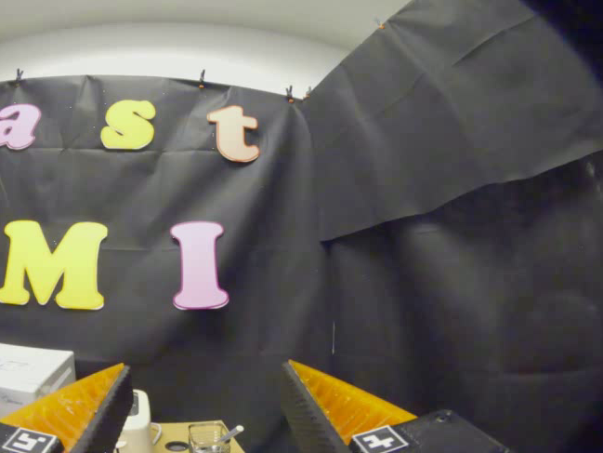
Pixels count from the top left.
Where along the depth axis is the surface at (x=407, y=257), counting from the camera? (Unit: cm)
81 cm.
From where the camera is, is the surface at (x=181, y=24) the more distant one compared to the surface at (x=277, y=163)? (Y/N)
Y.
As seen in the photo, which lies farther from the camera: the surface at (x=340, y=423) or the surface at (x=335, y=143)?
The surface at (x=335, y=143).
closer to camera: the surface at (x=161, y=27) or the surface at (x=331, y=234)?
The surface at (x=331, y=234).
